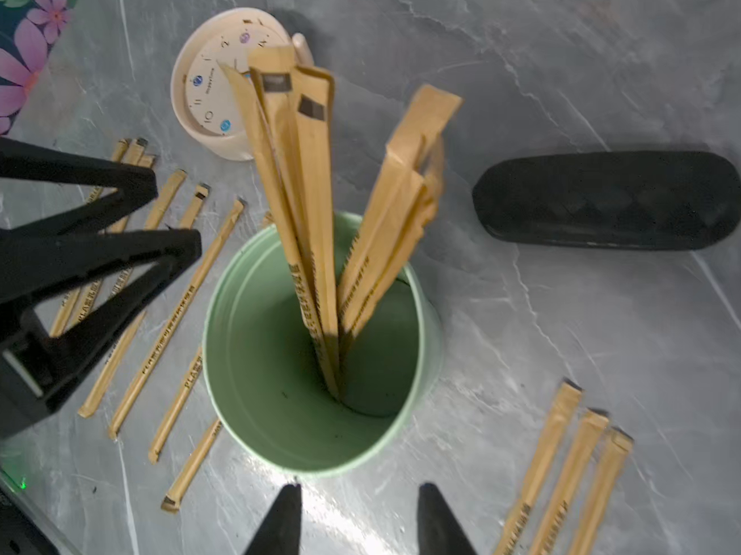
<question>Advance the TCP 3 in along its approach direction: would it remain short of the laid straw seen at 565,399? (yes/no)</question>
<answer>Yes.</answer>
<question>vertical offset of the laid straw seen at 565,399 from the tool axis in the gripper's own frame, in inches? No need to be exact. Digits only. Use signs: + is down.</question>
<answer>4</answer>
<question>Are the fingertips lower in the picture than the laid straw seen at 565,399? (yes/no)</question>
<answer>Yes.</answer>
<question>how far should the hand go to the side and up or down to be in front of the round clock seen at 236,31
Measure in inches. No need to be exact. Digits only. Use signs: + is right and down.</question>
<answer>[-4, -5]</answer>
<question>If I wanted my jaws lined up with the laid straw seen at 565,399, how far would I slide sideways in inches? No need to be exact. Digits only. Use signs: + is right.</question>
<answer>6</answer>
